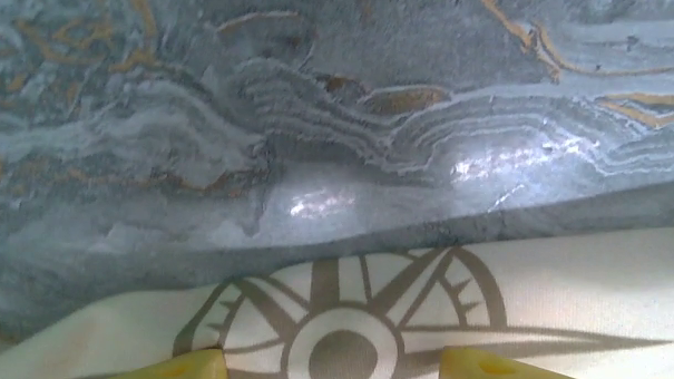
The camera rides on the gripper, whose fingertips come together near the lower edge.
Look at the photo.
The along-axis distance from the fingertips to the t-shirt at [343, 324] works out to 0.5 cm.
The end effector points straight at the t-shirt at [343, 324] after shifting 0.3 cm right and 0.8 cm up.
